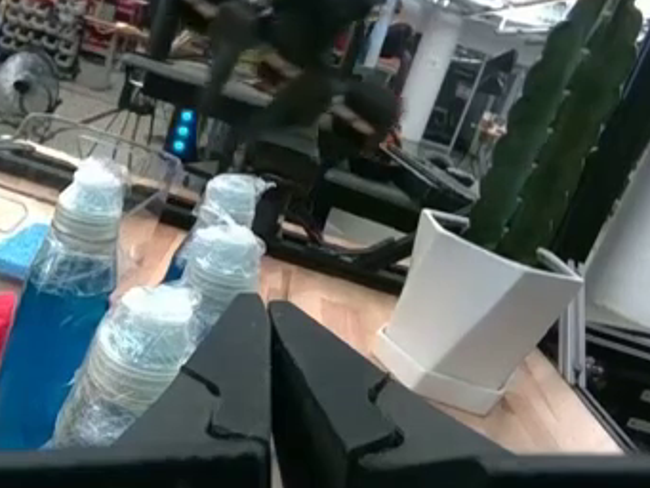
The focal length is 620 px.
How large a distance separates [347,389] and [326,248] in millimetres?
725

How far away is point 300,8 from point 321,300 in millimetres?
358

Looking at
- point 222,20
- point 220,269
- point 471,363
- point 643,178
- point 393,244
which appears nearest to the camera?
point 220,269

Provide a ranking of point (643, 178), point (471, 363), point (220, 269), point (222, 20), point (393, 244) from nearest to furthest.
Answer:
point (220, 269) < point (222, 20) < point (471, 363) < point (393, 244) < point (643, 178)

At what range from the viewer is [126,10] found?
3.766 meters

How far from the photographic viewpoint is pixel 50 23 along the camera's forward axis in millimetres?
3473

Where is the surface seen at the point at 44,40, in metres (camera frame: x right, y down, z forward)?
(-1.720, -1.252, 3.513)

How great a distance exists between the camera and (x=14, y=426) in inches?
11.08

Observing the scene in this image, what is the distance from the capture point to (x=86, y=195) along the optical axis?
27.0 cm

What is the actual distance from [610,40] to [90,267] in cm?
40.0

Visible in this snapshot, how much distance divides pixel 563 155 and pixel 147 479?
1.731ft

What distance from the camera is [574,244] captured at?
799mm

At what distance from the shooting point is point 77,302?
27.9cm

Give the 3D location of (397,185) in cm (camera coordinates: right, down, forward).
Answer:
(11.0, -9.4, 102.2)

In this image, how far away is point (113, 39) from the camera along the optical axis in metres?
3.731

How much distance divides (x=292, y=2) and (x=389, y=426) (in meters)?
0.387

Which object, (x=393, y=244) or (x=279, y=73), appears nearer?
(x=279, y=73)

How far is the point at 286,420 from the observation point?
0.087m

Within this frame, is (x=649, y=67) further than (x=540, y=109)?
Yes

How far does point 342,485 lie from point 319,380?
0.52 inches

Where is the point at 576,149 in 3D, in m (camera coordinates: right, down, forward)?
(0.192, -0.075, 0.518)

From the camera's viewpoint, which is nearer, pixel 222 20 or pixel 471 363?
pixel 222 20

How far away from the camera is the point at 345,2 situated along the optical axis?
40.6 centimetres
